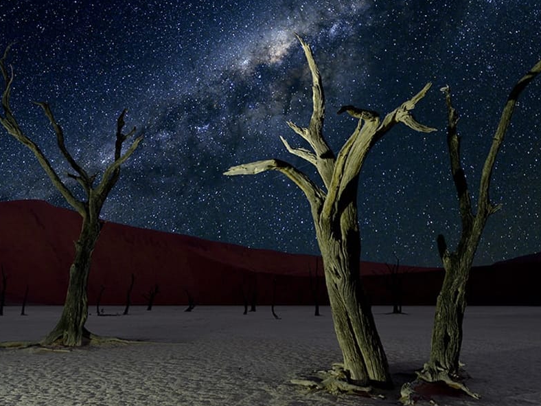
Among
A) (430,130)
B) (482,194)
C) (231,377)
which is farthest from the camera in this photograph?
(231,377)

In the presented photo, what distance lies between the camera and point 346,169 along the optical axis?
25.5 ft

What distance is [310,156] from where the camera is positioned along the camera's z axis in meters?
8.66

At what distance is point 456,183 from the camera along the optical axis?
8.94 m

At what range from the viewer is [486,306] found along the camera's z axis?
61508mm

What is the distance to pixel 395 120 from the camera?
7425mm

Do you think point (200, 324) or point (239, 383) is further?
point (200, 324)

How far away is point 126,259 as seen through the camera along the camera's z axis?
264 feet

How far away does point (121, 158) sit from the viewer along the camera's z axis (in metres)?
15.5

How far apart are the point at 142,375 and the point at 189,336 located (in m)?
8.72

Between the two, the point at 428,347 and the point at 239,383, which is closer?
the point at 239,383

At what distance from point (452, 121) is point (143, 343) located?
11.0 meters

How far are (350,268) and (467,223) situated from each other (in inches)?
83.9

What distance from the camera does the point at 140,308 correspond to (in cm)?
5127

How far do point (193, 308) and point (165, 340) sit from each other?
35.7 meters

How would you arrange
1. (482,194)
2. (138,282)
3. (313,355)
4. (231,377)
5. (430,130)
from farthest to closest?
(138,282)
(313,355)
(231,377)
(482,194)
(430,130)

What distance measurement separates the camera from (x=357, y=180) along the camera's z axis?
7973mm

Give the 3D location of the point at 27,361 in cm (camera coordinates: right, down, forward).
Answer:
(-535, 350, 1195)

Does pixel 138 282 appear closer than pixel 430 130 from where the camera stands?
No

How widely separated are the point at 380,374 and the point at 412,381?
1.11m

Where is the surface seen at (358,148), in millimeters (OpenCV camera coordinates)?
(1287, -796, 7765)

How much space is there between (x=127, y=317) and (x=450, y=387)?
28.0m

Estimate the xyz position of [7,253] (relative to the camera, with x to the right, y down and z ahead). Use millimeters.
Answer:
(-34478, 6666, 71177)
